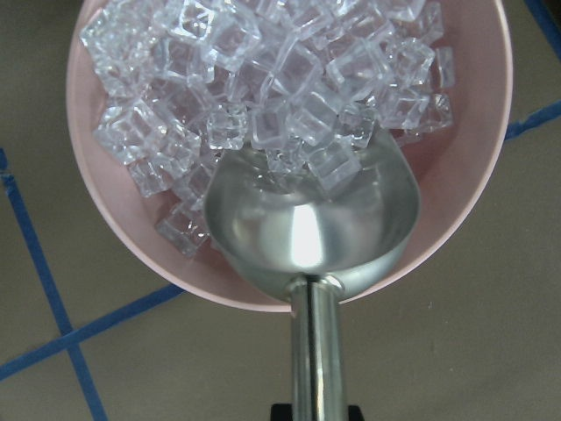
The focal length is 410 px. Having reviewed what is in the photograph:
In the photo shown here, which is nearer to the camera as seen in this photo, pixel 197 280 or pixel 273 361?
pixel 197 280

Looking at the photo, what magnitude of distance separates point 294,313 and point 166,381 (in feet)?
0.62

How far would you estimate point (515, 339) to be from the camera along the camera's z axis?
0.26 metres

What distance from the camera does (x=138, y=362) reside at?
293mm

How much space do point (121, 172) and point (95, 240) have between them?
113 millimetres

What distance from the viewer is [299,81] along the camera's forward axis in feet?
0.65

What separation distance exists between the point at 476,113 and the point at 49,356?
33.0cm

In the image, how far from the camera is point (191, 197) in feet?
0.74

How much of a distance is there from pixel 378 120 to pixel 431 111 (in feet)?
0.14

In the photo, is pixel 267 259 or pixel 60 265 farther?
pixel 60 265

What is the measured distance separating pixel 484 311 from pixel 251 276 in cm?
18.3

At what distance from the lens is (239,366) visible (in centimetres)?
28.4

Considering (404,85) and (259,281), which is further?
(404,85)

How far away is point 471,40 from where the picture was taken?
20.0 cm

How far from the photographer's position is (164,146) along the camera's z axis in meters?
0.22

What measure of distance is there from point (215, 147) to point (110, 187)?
0.182ft

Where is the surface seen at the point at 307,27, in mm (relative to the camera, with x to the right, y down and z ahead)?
(13, -90, 201)

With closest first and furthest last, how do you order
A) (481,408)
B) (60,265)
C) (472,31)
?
(472,31), (481,408), (60,265)

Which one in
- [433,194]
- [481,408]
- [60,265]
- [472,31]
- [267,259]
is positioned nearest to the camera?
[267,259]

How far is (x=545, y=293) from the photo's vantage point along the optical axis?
26.4 centimetres

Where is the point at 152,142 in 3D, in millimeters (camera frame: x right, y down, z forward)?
(-69, -36, 216)

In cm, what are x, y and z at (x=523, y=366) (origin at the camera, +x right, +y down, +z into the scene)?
(15.7, 10.2, 26.2)

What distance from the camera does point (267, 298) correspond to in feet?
0.65
